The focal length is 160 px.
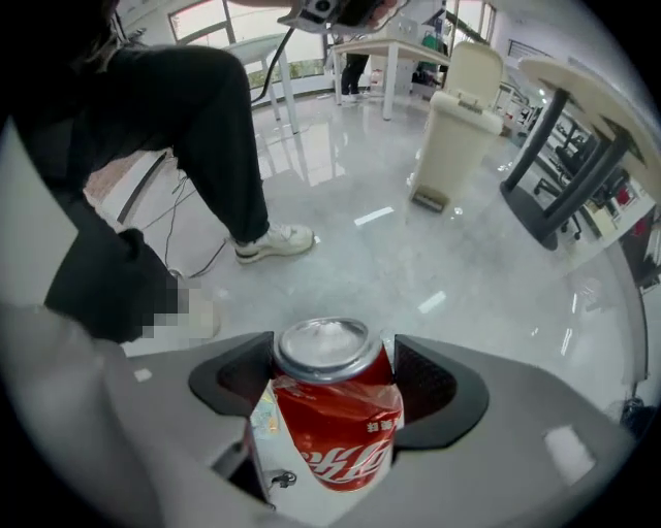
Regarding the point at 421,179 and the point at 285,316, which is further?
the point at 421,179

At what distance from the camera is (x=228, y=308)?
45.5cm

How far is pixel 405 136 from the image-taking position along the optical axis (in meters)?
0.968

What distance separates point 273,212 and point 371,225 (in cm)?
41.8

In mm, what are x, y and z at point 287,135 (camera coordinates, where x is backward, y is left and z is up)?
(-1026, 376, 988)

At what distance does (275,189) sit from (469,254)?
0.919 m

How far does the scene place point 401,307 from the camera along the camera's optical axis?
443 mm

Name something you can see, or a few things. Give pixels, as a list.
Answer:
- bin (457, 110)
- dented red cola can (336, 419)
- pedestal table (563, 143)

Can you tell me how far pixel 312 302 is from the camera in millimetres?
462

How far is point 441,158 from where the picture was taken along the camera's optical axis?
1.455 ft

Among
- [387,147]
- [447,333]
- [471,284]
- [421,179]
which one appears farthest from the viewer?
[387,147]

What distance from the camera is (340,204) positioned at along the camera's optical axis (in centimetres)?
64.0

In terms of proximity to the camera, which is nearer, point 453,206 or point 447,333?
point 447,333

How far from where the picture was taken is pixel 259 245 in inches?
19.20

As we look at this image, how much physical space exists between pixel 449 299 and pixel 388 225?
1.144 ft

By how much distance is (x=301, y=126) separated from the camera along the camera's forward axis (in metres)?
1.117

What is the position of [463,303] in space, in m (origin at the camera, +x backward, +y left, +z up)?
(-0.431, -0.439, -0.154)

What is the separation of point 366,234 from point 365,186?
0.932 ft
